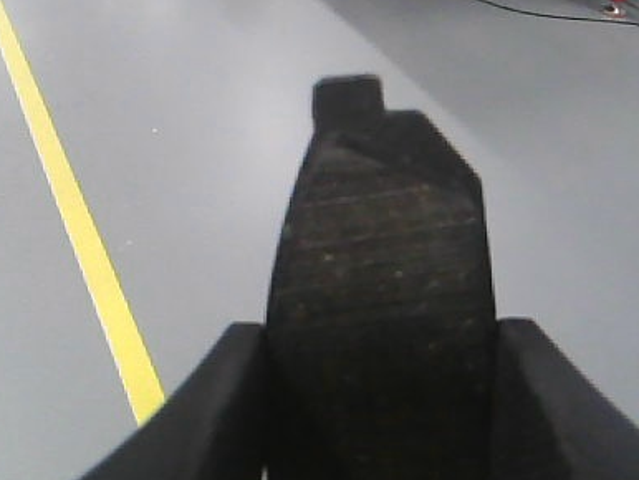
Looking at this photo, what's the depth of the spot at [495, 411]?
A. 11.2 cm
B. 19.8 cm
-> A
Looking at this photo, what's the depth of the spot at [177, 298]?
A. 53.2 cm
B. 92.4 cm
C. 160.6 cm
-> C
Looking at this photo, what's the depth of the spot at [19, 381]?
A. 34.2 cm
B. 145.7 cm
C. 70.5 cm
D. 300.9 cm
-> B
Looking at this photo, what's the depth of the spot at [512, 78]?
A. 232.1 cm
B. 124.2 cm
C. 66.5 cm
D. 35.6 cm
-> A
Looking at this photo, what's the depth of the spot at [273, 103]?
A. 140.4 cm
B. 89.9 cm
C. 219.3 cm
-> C
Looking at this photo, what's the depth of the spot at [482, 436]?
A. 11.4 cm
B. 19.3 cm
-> A
